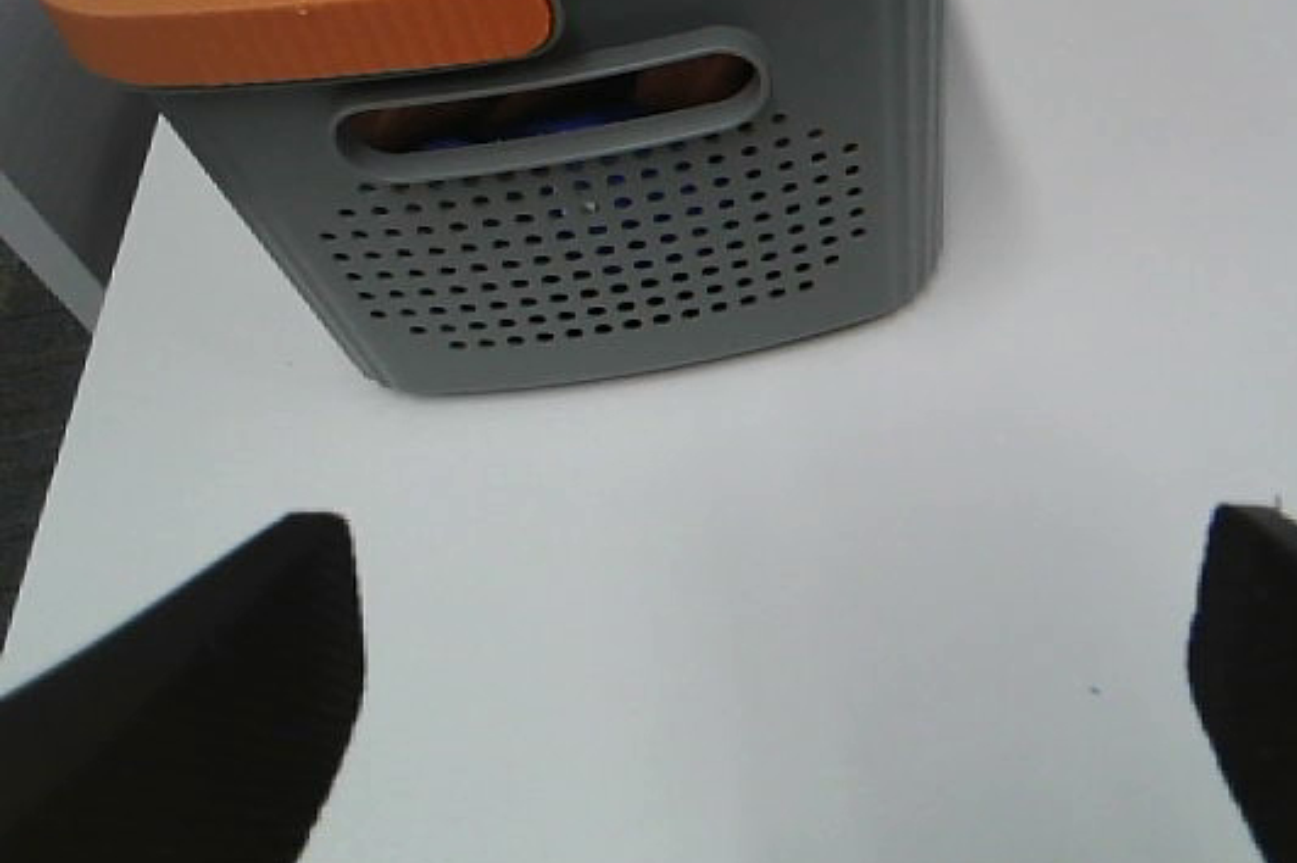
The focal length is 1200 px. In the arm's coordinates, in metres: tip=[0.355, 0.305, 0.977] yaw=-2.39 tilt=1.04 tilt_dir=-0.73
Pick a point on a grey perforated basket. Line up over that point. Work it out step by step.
Grey perforated basket: pixel (613, 235)
Going straight down, the gripper lands: below the image
Gap right in the image: about -0.072 m
Gap up in the image: about 0.196 m
Image right, in the arm's axes = (cos(yaw), sin(yaw)) = (cos(-2.39), sin(-2.39)) = (-0.731, -0.683)
Image up, in the arm's axes = (-sin(yaw), cos(yaw)) = (0.683, -0.731)
Move = gap right * image right + gap up * image up = -0.072 * (-0.731, -0.683) + 0.196 * (0.683, -0.731) = (0.186, -0.094) m
Target = tip + move = (0.355, 0.305) + (0.186, -0.094) = (0.541, 0.211) m
Length of the move = sqrt(0.186^2 + (-0.094)^2) = 0.208 m
Lined up to begin with (within 0.02 m)? 0.208 >= 0.02, so no
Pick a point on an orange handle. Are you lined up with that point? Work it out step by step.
Orange handle: pixel (271, 18)
Going straight down, the gripper lands: below the image
Gap right in the image: about -0.132 m
Gap up in the image: about 0.185 m
Image right, in the arm's axes = (cos(yaw), sin(yaw)) = (cos(-2.39), sin(-2.39)) = (-0.731, -0.683)
Image up, in the arm's axes = (-sin(yaw), cos(yaw)) = (0.683, -0.731)
Move = gap right * image right + gap up * image up = -0.132 * (-0.731, -0.683) + 0.185 * (0.683, -0.731) = (0.223, -0.045) m
Target = tip + move = (0.355, 0.305) + (0.223, -0.045) = (0.578, 0.260) m
Length of the move = sqrt(0.223^2 + (-0.045)^2) = 0.227 m
Lined up (within 0.02 m)? 0.227 >= 0.02, so no
